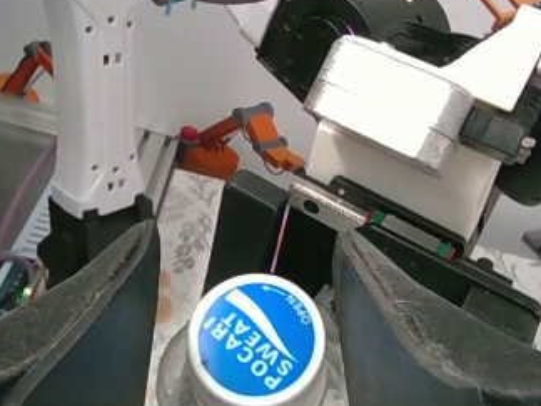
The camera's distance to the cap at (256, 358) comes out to 13 centimetres.
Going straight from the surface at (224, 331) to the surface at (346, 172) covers 10 centimetres.
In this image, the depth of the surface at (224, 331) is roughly 14 centimetres.
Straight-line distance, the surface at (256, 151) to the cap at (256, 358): 78 centimetres.
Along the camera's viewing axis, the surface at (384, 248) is 22 centimetres out.
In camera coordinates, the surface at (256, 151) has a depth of 91 centimetres.
